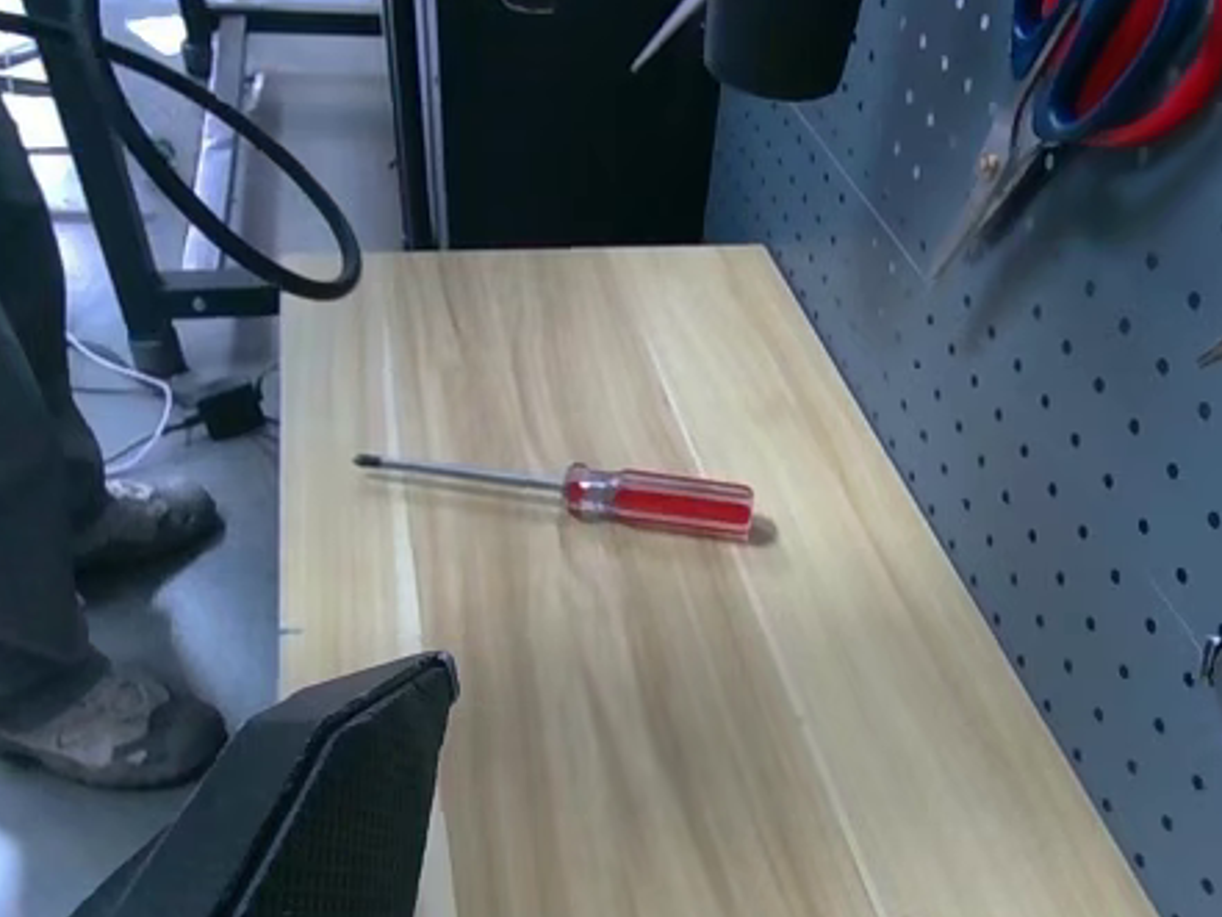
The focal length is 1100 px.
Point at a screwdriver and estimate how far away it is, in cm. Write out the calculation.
Position in the image: (647, 500)
Endpoints: (356, 458), (751, 514)
Size in the image = √((751 − 356)² + (514 − 458)²) = 399 px
Real size ≈ 17.6 cm
Depth = focal length × real size / size in the image = 1100 × 17.6 / 399 = 48.5 cm
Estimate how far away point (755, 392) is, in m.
0.564
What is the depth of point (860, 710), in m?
0.424
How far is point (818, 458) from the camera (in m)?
0.532
